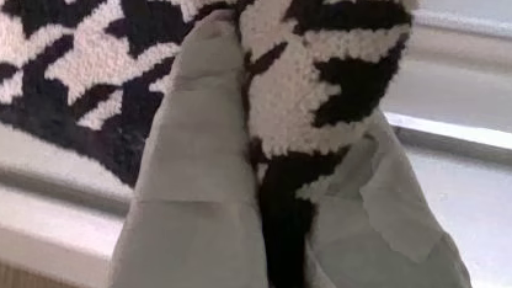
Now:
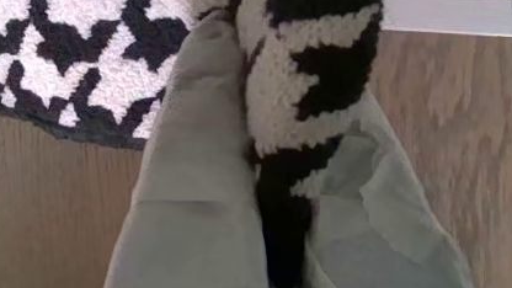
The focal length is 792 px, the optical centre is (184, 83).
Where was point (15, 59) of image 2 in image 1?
moved
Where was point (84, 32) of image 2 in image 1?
moved
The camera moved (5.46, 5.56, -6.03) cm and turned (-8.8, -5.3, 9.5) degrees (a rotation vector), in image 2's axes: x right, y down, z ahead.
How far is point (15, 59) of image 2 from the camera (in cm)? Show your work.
Match in image 1: it moved, so can't triangulate
Estimated depth ~ 16.3 cm
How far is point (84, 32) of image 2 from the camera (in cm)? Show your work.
Match in image 1: it moved, so can't triangulate
Estimated depth ~ 14.7 cm
